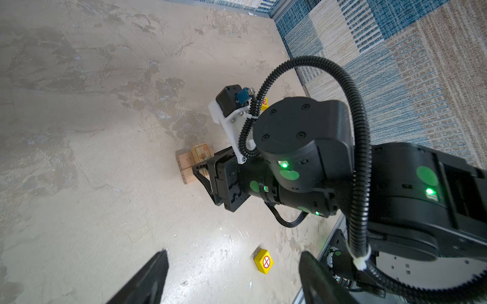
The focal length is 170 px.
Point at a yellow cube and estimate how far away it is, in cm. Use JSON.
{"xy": [262, 260], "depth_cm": 34.6}
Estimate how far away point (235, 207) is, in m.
0.229
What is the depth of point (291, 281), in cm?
39.9
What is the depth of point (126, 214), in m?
0.255
